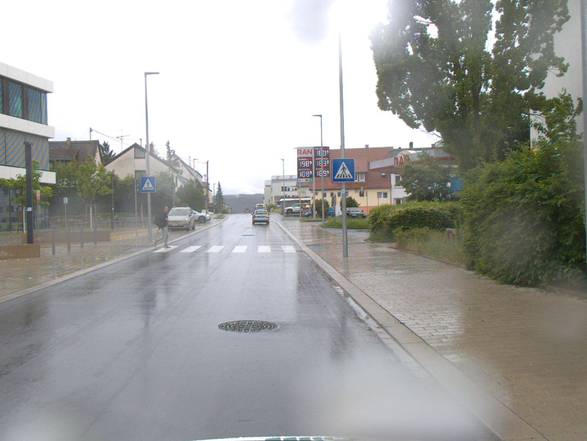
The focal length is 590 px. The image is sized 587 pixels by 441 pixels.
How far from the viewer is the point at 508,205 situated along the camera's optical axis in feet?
38.4

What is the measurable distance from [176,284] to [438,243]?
15.0m

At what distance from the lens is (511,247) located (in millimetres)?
11371

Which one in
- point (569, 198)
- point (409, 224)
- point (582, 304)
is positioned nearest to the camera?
point (582, 304)

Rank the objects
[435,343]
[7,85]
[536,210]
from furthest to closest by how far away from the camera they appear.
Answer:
[7,85]
[536,210]
[435,343]

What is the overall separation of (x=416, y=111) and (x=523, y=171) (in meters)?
12.5

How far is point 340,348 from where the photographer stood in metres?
19.6

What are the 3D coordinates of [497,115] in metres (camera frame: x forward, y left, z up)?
(21.21, -7.24, 3.54)

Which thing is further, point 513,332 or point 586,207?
point 586,207

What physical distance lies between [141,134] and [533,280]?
866 inches

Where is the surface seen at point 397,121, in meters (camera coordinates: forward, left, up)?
(19.18, -3.37, 3.05)

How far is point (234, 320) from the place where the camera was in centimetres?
840

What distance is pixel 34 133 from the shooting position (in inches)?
2127

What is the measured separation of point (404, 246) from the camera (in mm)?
21661

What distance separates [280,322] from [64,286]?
603 cm

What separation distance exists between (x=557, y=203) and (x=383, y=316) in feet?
12.7

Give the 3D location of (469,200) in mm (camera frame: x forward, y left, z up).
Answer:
(13902, -4101, 435)

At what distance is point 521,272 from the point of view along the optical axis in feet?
38.1

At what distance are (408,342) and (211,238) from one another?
77.4ft

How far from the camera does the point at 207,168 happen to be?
2963cm

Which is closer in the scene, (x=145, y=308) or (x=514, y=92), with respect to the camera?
(x=514, y=92)

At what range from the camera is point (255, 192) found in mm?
19623
